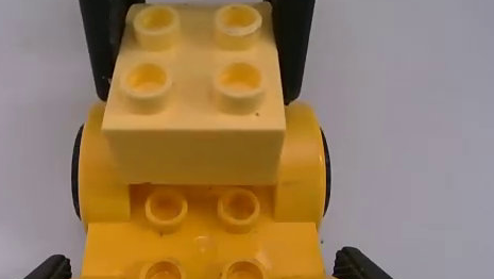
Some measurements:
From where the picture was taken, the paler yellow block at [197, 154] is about 8 cm away.
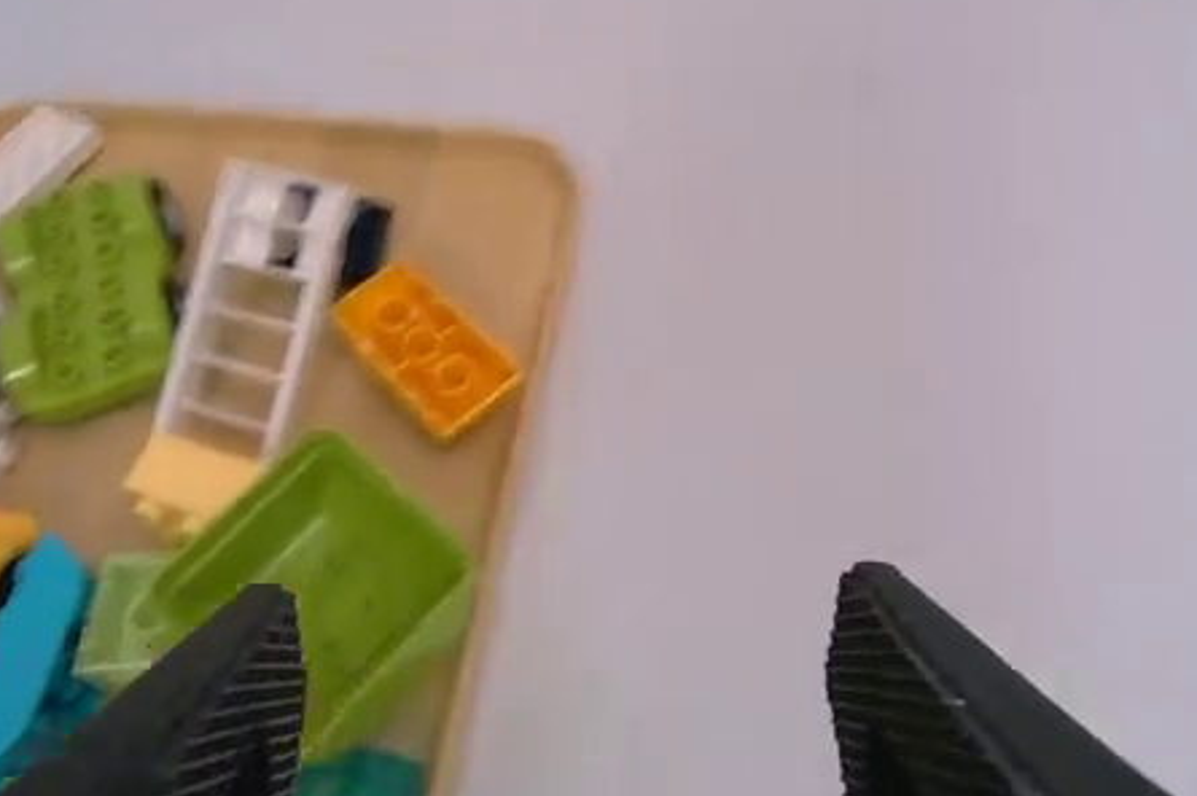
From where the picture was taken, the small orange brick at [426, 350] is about 34 cm away.
